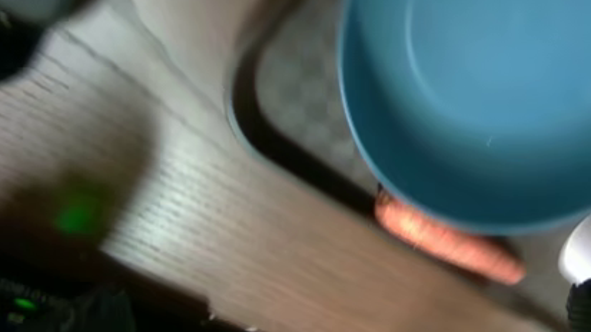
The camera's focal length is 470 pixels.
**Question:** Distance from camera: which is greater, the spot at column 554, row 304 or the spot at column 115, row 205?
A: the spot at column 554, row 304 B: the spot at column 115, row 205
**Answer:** A

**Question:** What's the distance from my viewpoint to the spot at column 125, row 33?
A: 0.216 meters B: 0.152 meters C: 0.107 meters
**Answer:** A

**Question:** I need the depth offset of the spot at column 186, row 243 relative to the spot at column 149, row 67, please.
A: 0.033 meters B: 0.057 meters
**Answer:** B

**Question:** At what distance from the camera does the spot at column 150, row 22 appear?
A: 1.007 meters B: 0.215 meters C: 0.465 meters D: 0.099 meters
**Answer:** B

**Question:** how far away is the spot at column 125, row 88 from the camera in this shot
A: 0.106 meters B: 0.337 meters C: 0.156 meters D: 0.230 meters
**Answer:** D

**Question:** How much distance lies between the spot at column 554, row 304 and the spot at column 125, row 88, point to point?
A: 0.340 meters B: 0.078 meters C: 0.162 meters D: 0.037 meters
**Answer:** A

